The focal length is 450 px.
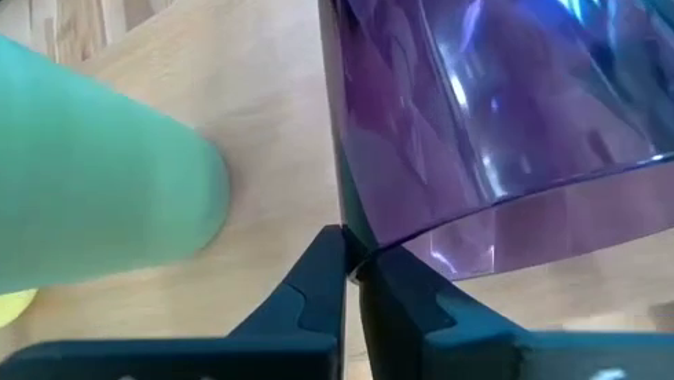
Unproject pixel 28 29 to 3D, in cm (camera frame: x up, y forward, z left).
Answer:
(20.8, 54.4, 40.1)

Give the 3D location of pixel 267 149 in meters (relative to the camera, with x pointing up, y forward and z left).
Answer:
(0.019, 0.202, 0.032)

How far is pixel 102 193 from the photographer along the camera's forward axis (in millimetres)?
132

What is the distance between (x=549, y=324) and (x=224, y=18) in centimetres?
19.6

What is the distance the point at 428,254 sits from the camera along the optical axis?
0.131 meters

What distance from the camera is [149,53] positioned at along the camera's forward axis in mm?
242

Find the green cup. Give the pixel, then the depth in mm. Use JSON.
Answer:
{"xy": [28, 156], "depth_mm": 108}

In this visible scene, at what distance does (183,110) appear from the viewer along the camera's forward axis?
0.226 metres

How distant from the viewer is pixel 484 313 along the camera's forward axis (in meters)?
0.067

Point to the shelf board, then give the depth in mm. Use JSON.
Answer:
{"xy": [263, 99], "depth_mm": 205}

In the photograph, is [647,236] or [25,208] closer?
[25,208]

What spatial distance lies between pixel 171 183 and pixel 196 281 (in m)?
0.064

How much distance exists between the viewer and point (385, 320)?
7.8 centimetres

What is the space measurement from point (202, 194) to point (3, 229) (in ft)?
0.275

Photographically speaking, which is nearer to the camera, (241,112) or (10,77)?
(10,77)

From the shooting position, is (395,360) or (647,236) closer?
(395,360)

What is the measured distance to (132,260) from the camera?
16.3 cm

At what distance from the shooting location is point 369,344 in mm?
91

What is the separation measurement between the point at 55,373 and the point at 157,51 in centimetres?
23.8
